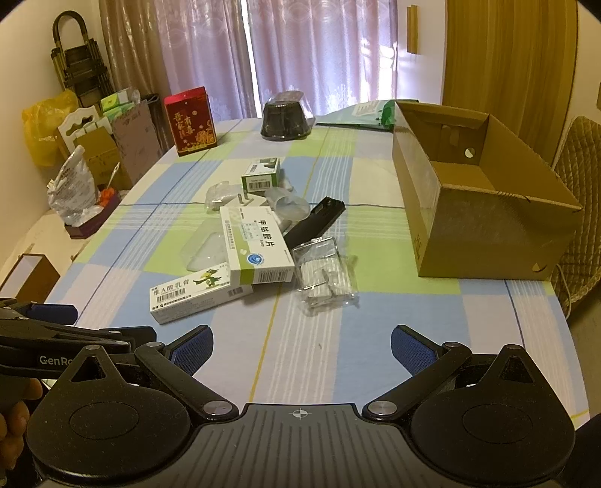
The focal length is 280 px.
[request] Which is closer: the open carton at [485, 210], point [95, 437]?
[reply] point [95, 437]
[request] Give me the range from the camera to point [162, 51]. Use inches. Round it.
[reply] 48
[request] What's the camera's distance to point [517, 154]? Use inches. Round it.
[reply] 14
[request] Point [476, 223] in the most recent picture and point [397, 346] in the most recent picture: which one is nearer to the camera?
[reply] point [397, 346] in the most recent picture
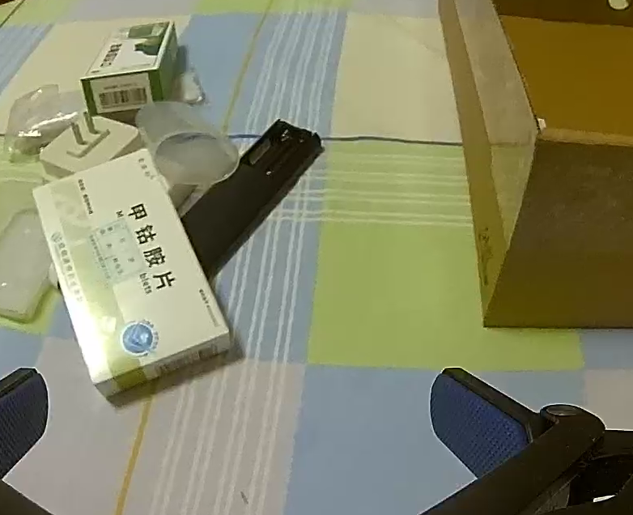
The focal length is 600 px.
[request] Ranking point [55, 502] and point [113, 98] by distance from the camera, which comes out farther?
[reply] point [113, 98]
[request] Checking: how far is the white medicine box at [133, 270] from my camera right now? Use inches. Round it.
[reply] 12
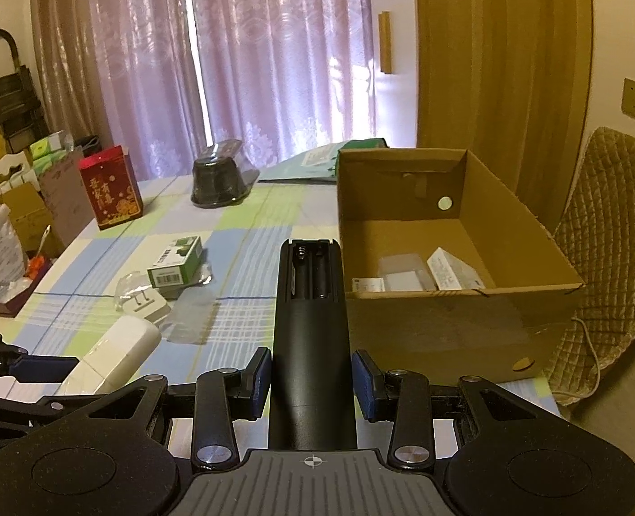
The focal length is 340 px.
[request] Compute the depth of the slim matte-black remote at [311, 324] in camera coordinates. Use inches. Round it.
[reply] 6
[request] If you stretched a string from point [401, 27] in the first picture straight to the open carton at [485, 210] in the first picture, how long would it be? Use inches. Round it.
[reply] 51
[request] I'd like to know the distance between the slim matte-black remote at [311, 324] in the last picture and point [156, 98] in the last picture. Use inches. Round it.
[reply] 67
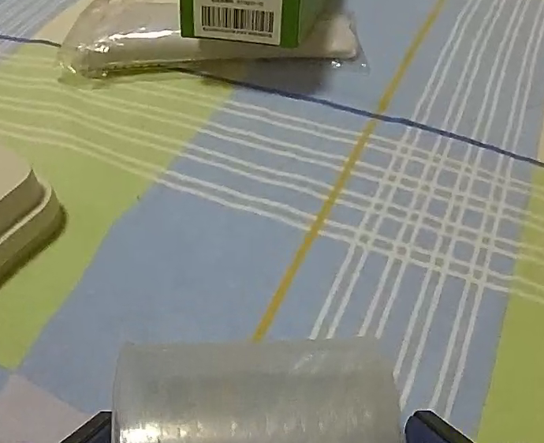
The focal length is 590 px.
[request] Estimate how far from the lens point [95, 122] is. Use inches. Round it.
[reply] 10
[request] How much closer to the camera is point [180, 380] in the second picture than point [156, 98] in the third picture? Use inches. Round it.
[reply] 44
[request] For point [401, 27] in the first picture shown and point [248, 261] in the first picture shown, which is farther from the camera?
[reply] point [401, 27] in the first picture shown
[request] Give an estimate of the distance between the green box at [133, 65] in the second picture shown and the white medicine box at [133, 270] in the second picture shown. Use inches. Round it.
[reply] 7
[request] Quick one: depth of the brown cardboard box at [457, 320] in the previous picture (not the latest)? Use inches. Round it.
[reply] 9
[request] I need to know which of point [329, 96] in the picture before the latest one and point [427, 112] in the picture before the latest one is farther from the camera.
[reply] point [329, 96] in the picture before the latest one
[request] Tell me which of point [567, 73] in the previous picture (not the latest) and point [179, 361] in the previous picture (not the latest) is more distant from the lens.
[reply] point [567, 73] in the previous picture (not the latest)
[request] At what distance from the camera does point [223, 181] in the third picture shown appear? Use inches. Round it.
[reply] 25
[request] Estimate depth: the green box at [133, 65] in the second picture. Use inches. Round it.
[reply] 15
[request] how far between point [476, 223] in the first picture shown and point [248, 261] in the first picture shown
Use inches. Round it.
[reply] 10
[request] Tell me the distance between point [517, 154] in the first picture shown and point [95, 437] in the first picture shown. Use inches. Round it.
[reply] 22
